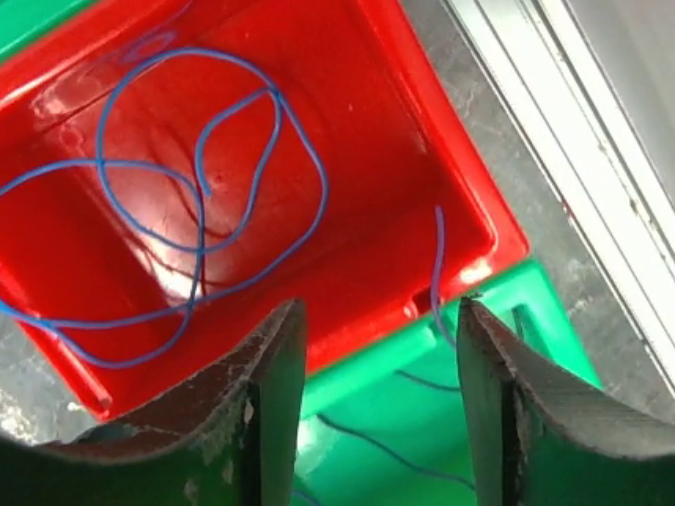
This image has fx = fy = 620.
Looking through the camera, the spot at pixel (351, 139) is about 24 centimetres away.
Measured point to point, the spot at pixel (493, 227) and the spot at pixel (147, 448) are 13 centimetres apart.
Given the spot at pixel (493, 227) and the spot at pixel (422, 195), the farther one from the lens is the spot at pixel (422, 195).
